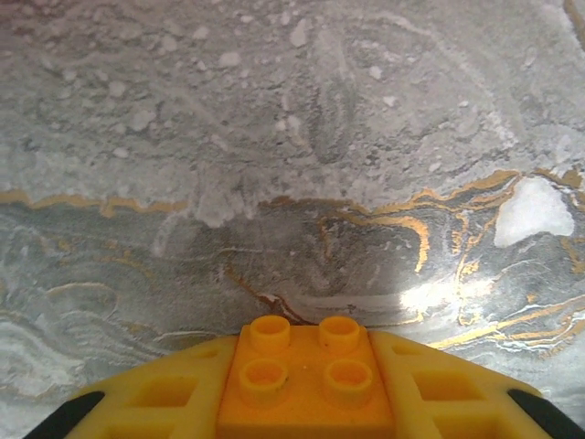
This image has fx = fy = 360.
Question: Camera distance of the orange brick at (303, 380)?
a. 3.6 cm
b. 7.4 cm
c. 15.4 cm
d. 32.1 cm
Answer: b

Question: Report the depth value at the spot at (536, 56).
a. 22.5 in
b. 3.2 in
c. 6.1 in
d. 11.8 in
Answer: b

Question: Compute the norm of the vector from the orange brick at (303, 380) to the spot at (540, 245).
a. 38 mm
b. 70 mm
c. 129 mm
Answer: b

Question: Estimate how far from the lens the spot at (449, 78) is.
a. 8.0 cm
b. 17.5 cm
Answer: a

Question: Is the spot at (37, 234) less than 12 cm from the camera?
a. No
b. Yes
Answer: b

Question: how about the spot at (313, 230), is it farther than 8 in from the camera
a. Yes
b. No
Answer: b

